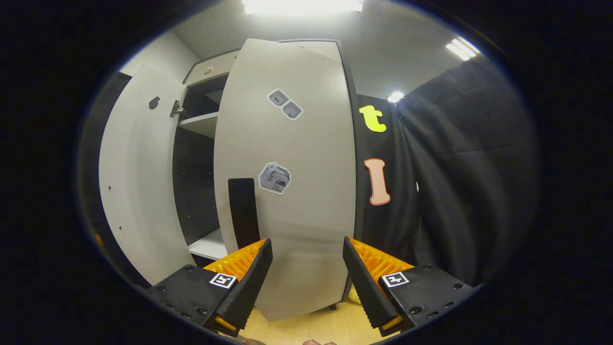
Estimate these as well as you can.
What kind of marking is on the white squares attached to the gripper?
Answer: They carry black-and-white blocky patterns, like square fiducial markers.
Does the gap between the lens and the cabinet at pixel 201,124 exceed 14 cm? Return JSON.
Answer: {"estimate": true}
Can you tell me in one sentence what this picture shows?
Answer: A wide fisheye view shows a two-jawed gripper with orange fingers in front of a tall pale cabinet with one door open, next to dark fabric with colourful cut-out shapes on it.
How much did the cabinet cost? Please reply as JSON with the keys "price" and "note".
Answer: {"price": null, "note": "The photo doesn't show what the cabinet cost, so I can't tell."}
